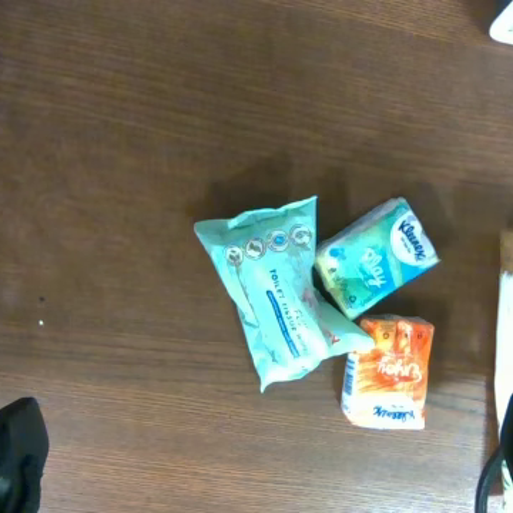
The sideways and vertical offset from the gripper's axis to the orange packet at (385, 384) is 7 cm to the right and 14 cm down.
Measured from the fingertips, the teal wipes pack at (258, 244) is 20 cm away.
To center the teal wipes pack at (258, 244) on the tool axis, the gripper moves 1 cm to the left and 5 cm down.
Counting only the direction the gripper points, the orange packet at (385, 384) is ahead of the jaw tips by 17 cm.
